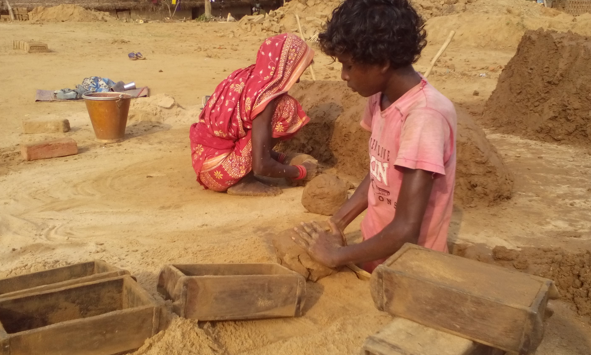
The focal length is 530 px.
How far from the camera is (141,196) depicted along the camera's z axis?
4520 mm

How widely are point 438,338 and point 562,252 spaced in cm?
187

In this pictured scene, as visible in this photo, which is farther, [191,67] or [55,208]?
[191,67]

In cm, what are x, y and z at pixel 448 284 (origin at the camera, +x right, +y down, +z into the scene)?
(51, 36, 177)

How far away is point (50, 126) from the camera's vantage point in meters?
6.55

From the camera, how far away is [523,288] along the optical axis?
175 centimetres

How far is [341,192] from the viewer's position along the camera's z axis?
413 centimetres

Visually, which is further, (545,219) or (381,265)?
(545,219)

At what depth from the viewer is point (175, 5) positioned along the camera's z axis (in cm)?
1961

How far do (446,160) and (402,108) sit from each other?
282 mm

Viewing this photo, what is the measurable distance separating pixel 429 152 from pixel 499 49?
39.8 ft

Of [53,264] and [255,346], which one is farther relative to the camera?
[53,264]

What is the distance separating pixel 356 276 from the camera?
2.97 meters

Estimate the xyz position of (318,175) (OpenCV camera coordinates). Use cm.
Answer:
(19, -2, 446)

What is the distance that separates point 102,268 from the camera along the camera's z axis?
8.57 ft

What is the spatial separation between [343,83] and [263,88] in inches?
67.6

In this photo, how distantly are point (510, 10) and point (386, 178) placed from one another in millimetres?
15326

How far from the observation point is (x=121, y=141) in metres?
6.33

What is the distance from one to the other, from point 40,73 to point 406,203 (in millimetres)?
9509

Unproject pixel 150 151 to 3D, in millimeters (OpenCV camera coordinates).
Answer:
(-1615, -287, 5939)

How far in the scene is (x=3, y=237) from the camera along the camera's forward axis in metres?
3.59

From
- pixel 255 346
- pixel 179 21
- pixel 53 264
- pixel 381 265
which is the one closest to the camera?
pixel 381 265

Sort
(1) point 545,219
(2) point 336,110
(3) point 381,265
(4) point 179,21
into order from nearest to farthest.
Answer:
(3) point 381,265 < (1) point 545,219 < (2) point 336,110 < (4) point 179,21
